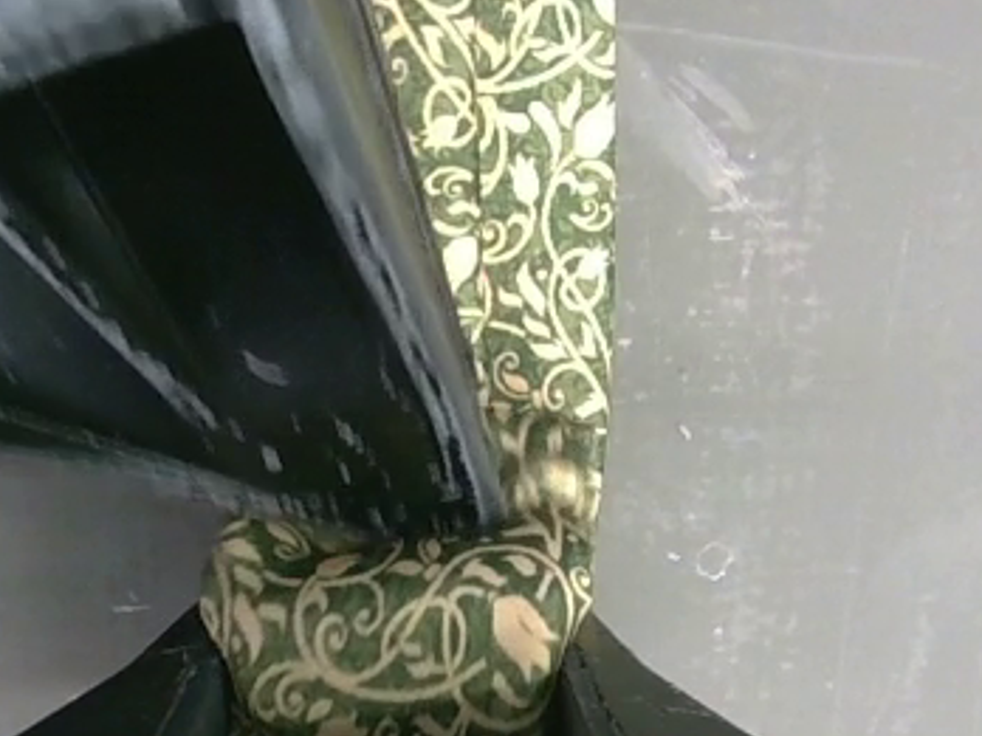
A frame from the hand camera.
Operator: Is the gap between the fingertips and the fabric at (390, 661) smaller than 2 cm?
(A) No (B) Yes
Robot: A
